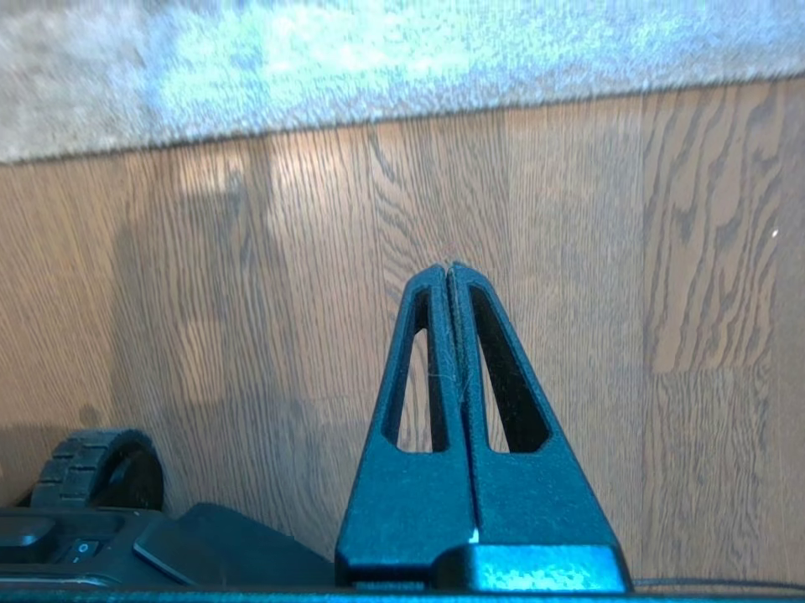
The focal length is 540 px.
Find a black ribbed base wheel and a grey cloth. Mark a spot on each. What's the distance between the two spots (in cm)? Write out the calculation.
Black ribbed base wheel: pixel (101, 471), depth ~ 48.4 cm
Grey cloth: pixel (12, 80), depth ~ 49.3 cm
Gap across the image ~ 36.8 cm
Depth gap = 49.3 - 48.4 = 0.9 cm
Total distance = sqrt(gap across the image**2 + depth gap**2) = sqrt(36.8**2 + 0.9**2) = 36.8 cm
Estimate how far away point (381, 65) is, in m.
0.477
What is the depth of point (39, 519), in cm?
38.5
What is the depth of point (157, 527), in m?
0.392
